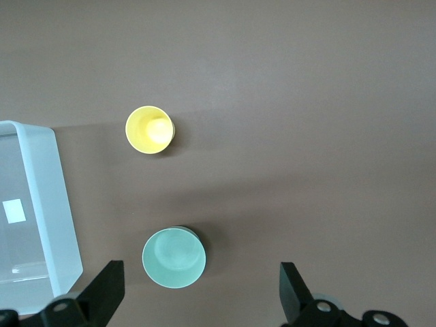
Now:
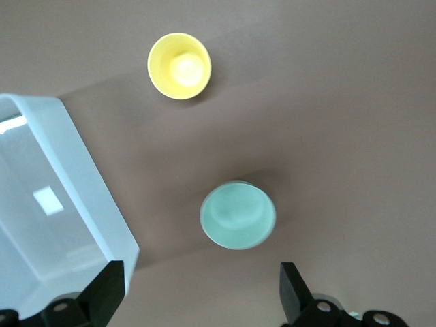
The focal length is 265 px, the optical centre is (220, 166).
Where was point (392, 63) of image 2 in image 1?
[317, 159]
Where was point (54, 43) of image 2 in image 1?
[62, 89]
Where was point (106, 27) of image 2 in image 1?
[106, 87]
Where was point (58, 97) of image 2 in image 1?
[52, 128]
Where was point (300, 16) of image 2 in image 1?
[252, 111]
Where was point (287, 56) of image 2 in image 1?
[238, 137]
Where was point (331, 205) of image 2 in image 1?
[259, 265]
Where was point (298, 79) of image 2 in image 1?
[245, 156]
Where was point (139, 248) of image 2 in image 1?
[83, 270]
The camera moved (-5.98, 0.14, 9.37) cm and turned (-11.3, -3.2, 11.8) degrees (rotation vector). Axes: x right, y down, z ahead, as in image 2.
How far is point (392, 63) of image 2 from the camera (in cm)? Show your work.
Match in image 1: (317, 159)
Lens distortion: small
Without the rotation = (317, 159) rotated by (11.3, 3.2, -11.8) degrees = (328, 83)
Disparity in x = 328 − 392 = -64 px
Pixels from centre = 328 − 220 = 108 px
Depth = (focal length × move right − pixels from centre × move ahead) ÷ disparity = (265 × (-5.98) − 108 × 9.37) ÷ (-64) = (-1584.7 − 1011.96) ÷ (-64) = -2596.66 ÷ (-64) = 40.6 cm
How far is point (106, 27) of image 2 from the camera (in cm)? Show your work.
Match in image 1: (106, 87)
Lens distortion: small
Without the rotation = (106, 87) rotated by (11.3, 3.2, -11.8) degrees = (96, 55)
Disparity in y = 55 − 27 = 28 px
Pixels from centre = 55 − 166 = -111 px
Depth = (focal length × move down − pixels from centre × move ahead) ÷ disparity = (265 × 0.14 − (-111) × 9.37) ÷ 28 = (37.1 − (-1040.07)) ÷ 28 = 1077.17 ÷ 28 = 38.5 cm
